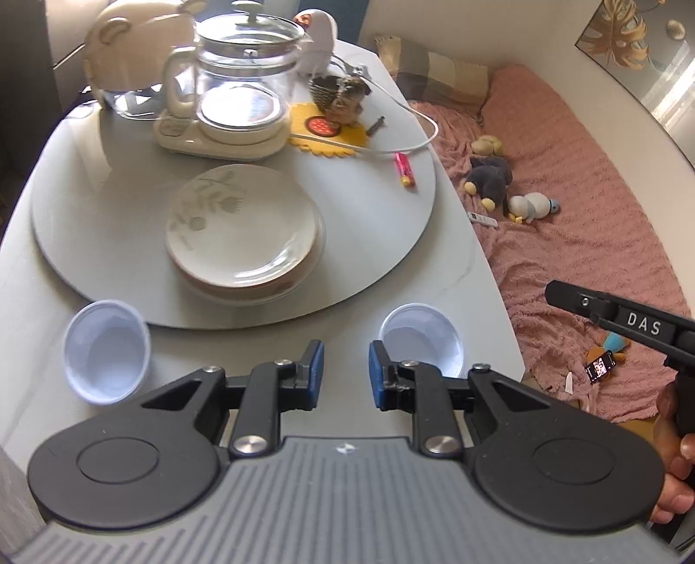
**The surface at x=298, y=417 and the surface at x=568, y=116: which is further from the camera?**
The surface at x=568, y=116.

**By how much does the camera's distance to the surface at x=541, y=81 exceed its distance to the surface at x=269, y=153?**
Approx. 36.8 inches.

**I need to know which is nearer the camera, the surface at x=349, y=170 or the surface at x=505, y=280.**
The surface at x=349, y=170.

